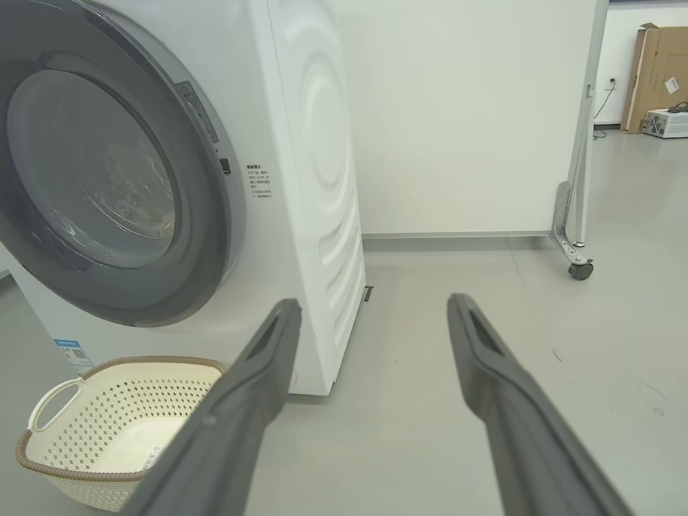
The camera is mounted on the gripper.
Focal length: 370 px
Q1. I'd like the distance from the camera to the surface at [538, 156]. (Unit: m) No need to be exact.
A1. Roughly 1.04 m.

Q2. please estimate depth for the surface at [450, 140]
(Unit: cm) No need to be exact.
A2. Looks like 106 cm.

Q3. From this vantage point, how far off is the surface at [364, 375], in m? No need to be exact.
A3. Roughly 0.78 m from the viewpoint.

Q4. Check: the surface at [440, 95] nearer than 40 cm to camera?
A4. No

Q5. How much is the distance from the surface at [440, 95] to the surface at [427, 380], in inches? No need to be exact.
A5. Roughly 29 in.

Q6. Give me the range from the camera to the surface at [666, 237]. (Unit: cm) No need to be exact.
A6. That's 114 cm.

